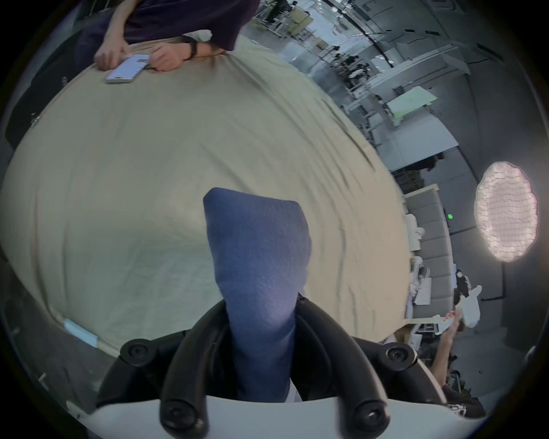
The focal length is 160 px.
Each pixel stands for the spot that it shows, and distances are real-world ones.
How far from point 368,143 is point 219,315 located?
47.57 inches

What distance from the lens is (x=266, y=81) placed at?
1.345 feet

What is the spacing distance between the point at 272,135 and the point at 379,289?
2.005 ft

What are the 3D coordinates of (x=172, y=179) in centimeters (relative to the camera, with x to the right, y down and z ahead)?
(-14.5, -5.7, 19.7)

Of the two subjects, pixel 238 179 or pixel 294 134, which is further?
pixel 294 134

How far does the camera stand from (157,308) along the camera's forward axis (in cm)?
14.6

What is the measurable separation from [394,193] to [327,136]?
0.846 meters

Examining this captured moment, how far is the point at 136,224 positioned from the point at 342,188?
501 mm

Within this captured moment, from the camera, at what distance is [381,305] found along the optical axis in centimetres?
47.4

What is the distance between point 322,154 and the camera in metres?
0.444

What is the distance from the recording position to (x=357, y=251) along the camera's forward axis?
1.399 feet

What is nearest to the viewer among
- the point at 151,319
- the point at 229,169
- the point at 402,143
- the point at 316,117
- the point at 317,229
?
the point at 151,319

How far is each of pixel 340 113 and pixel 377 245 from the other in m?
0.743

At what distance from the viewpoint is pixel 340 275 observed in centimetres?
35.2

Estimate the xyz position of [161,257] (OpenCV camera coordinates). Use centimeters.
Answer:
(-14.1, 4.7, 16.7)

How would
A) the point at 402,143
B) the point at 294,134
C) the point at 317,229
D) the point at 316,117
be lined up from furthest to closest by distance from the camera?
the point at 402,143 > the point at 316,117 > the point at 294,134 > the point at 317,229

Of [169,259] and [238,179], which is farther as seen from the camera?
[238,179]

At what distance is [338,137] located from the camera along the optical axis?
0.583m

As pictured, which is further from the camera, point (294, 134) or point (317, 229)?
point (294, 134)

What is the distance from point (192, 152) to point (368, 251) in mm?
548

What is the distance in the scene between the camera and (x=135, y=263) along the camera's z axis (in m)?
0.145

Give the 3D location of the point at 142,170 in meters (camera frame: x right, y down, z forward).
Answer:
(-0.186, -0.071, 0.173)

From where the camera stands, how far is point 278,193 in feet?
0.997
